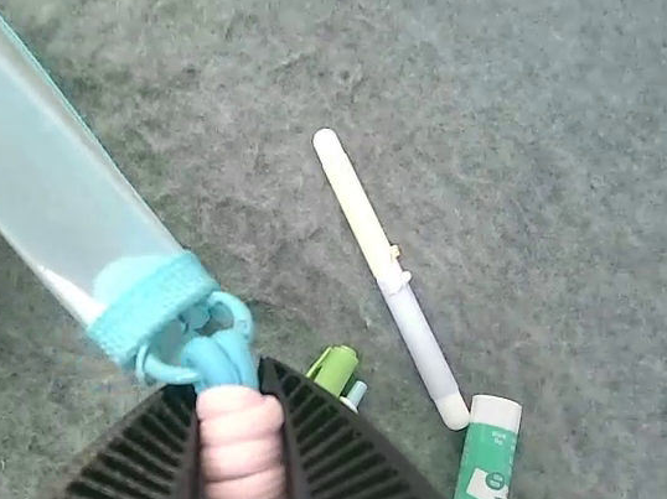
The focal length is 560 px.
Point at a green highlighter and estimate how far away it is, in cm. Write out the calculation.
Pixel: (331, 370)
Edge pixels: (319, 355), (350, 377)
Size in the image = sqrt((350 - 319)**2 + (377 - 355)**2) = 38 px
True size ~ 1.5 cm
Depth = focal length * true size / size in the image = 560 * 1.5 / 38 = 22.1 cm
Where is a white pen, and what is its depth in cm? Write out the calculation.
Pixel: (381, 253)
Edge pixels: (322, 128), (463, 428)
Size in the image = sqrt((463 - 322)**2 + (428 - 128)**2) = 331 px
True size ~ 14.7 cm
Depth = focal length * true size / size in the image = 560 * 14.7 / 331 = 24.9 cm
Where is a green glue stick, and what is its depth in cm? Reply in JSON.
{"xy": [491, 441], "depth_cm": 22.4}
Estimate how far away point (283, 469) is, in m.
0.111
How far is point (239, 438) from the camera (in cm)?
11.0
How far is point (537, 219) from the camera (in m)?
0.277
